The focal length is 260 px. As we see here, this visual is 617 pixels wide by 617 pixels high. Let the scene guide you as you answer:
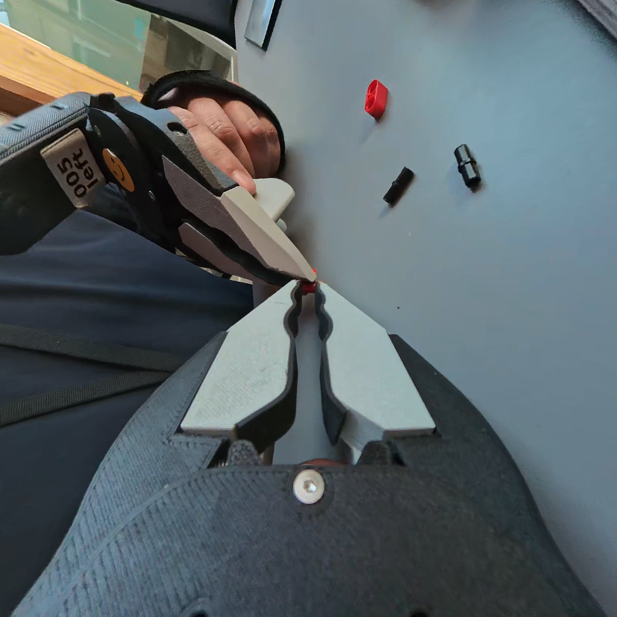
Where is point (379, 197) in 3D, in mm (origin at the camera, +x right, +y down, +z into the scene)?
(36, -57, 133)

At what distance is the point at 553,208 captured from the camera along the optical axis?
7.7cm

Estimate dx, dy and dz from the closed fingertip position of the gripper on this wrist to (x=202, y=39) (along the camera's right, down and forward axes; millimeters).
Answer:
(-1263, -3193, 2935)

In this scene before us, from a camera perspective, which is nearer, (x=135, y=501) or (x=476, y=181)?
(x=135, y=501)

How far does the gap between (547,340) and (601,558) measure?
5.3 cm

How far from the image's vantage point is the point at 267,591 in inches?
1.50

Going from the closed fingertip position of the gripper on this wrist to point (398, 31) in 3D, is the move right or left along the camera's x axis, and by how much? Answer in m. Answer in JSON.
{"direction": "right", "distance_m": 0.047}

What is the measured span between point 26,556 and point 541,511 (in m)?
0.27

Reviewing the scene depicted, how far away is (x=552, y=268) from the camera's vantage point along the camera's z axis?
76 mm

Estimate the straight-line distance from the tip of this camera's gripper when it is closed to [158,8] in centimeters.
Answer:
107.7

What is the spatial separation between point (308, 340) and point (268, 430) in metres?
0.10

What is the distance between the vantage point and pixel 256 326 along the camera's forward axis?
0.10 m

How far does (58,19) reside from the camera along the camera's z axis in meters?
2.71

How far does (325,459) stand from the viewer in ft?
0.48

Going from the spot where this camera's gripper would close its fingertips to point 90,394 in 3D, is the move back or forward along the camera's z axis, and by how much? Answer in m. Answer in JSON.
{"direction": "forward", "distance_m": 0.052}

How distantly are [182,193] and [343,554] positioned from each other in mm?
166

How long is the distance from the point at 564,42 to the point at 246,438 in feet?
0.48

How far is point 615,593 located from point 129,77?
15.343 feet

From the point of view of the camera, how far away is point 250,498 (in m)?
0.05

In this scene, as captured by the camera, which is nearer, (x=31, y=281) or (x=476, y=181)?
(x=476, y=181)

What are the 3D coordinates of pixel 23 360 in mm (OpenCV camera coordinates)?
(-219, 40, 199)

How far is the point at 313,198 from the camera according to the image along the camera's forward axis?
0.18 metres

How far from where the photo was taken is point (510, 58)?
0.09 meters

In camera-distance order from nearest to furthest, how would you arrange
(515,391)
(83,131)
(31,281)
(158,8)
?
(515,391) < (83,131) < (31,281) < (158,8)

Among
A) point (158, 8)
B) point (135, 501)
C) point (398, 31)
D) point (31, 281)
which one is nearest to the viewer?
point (135, 501)

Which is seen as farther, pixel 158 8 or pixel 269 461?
pixel 158 8

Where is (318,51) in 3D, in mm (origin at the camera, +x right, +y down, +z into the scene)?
(7, -195, 197)
